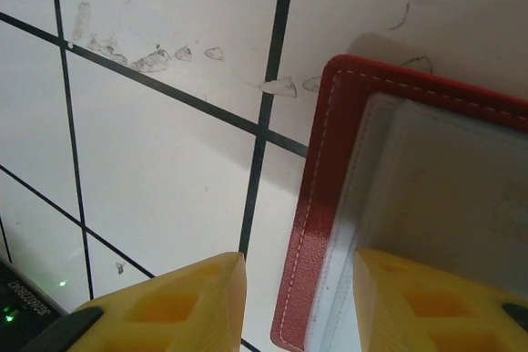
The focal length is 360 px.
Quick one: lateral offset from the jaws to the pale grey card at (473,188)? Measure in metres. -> Roughly 0.037 metres to the right.
